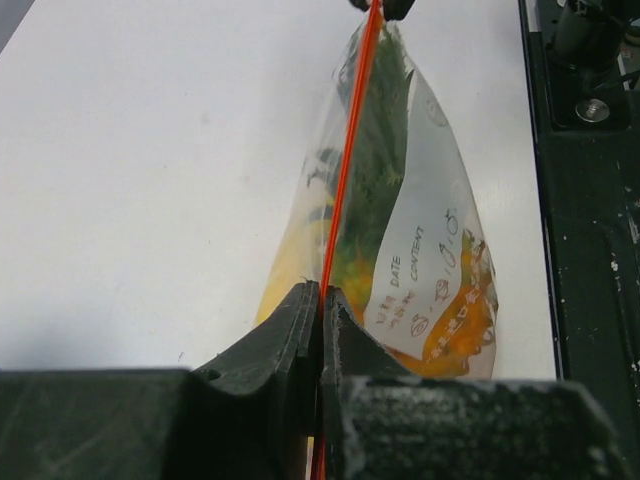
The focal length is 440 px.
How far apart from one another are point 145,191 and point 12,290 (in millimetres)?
160

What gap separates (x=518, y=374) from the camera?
0.32 meters

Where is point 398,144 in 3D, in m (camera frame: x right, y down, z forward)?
(0.033, -0.040, 0.181)

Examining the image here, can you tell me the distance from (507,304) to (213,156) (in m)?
0.33

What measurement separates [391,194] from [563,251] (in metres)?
0.26

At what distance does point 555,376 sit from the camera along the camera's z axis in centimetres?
31.5

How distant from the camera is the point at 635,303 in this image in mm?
327

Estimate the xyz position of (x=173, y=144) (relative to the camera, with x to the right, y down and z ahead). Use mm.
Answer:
(-163, -107, 491)

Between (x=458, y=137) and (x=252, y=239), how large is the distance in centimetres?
22.8

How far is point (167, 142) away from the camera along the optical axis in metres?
0.49

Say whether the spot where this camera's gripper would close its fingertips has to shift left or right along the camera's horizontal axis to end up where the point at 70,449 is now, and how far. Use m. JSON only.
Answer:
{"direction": "left", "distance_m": 0.019}

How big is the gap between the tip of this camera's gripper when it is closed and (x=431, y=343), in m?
0.07

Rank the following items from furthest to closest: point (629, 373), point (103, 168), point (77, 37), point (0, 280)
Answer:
1. point (77, 37)
2. point (103, 168)
3. point (0, 280)
4. point (629, 373)

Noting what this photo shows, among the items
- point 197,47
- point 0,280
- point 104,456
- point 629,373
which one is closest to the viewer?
point 104,456

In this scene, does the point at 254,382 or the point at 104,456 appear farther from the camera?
the point at 254,382

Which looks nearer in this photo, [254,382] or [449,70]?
[254,382]

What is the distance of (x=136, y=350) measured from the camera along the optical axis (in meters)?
0.38

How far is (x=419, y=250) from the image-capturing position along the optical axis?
0.18 m

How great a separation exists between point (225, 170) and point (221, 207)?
46 mm

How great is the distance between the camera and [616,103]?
407 mm

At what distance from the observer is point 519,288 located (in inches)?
13.83

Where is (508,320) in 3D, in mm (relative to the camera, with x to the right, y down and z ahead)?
(151, 65, 341)

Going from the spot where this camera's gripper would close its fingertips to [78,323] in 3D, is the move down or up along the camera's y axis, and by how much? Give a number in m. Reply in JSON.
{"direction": "down", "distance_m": 0.059}

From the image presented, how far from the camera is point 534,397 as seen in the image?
32mm

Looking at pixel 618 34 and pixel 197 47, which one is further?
pixel 197 47

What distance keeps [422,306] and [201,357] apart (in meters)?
0.25

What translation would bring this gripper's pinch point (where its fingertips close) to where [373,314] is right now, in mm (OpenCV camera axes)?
(20, 10, 14)
